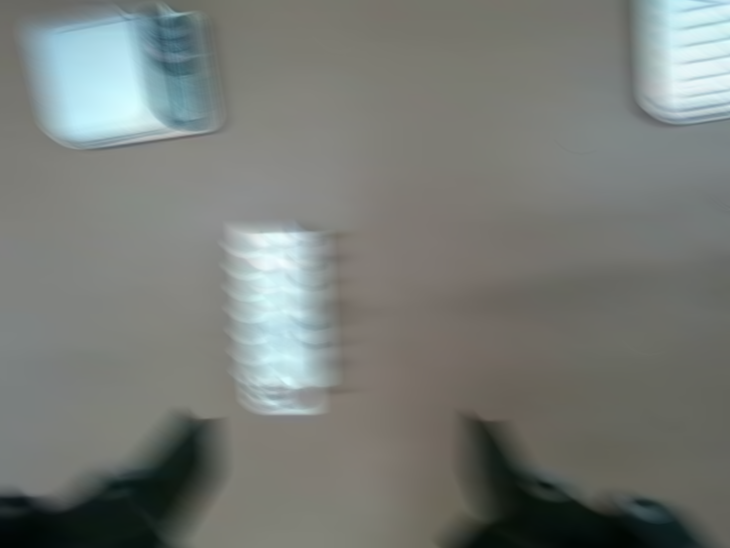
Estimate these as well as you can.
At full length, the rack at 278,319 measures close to 22.5cm.
